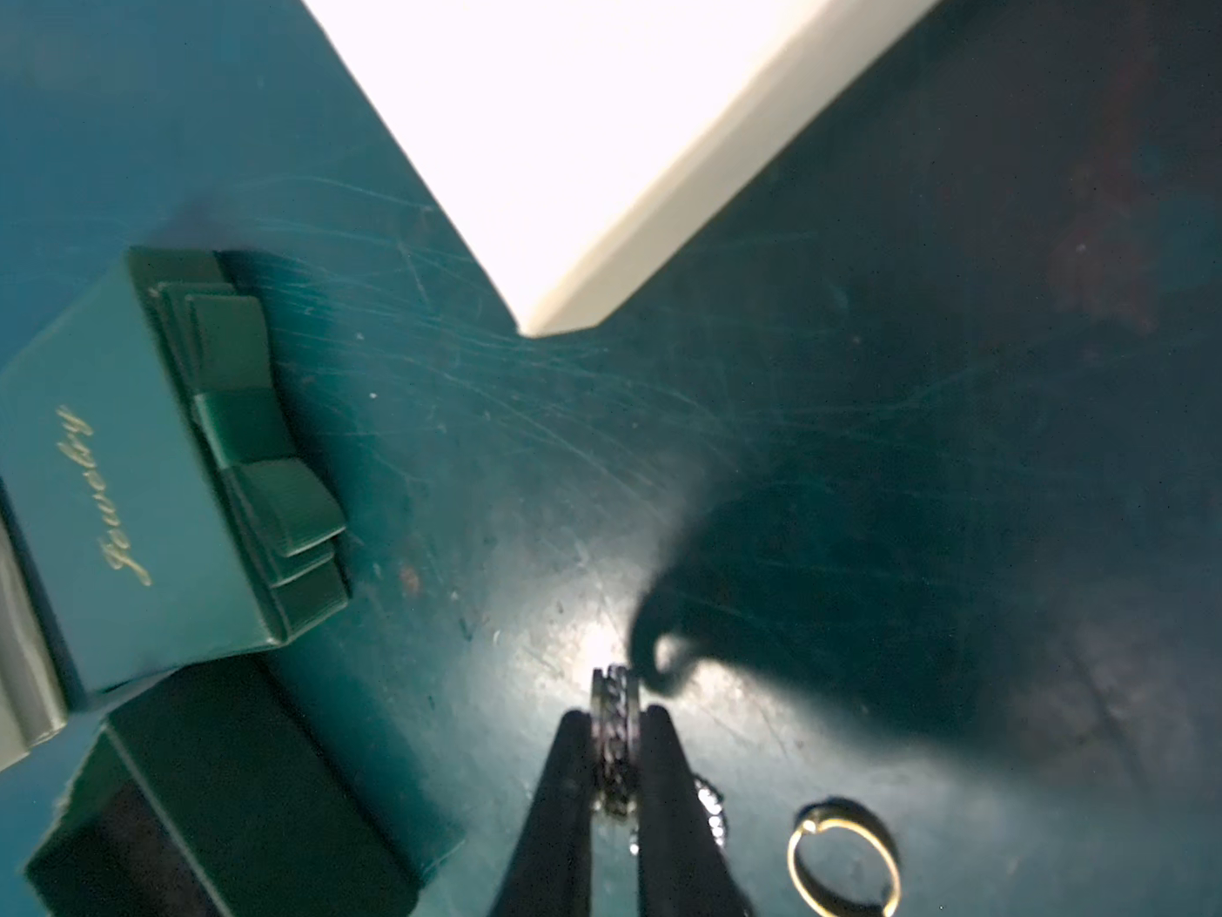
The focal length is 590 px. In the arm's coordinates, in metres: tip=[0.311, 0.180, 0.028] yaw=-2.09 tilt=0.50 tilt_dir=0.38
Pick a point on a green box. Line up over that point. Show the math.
Green box: at (211, 852)
Spot straight below the gripper: (630, 768)
Gap right in the picture ≈ -0.091 m
Gap up in the picture ≈ -0.039 m
Picture right, in the arm's axes = (cos(yaw), sin(yaw)) = (cos(-2.09), sin(-2.09)) = (-0.496, -0.868)
Picture up, in the arm's axes = (-sin(yaw), cos(yaw)) = (0.868, -0.496)
Move = gap right · picture right + gap up · picture up = -0.091 · (-0.496, -0.868) + (-0.039) · (0.868, -0.496) = (0.011, 0.098) m
Goal = tip + move = (0.311, 0.180) + (0.011, 0.098) = (0.322, 0.278) m
Length of the move = √(0.011² + 0.098²) = 0.099 m
Lined up before the move (within 0.02 m)? 0.099 ≥ 0.02, so no
